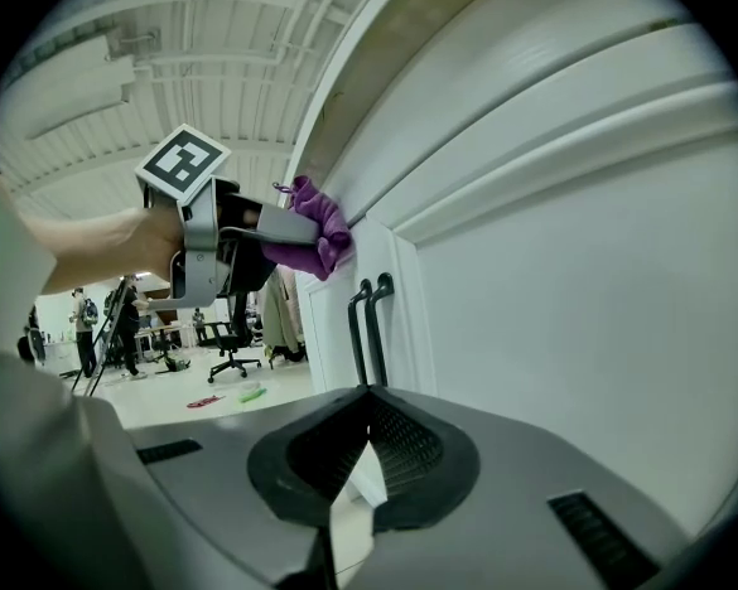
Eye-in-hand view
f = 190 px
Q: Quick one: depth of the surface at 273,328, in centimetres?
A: 196.9
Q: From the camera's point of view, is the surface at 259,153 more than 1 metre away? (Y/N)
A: Y
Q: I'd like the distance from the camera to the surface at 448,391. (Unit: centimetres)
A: 11.4
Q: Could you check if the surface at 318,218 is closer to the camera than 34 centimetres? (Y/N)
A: Y
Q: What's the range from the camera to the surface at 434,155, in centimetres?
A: 9.7
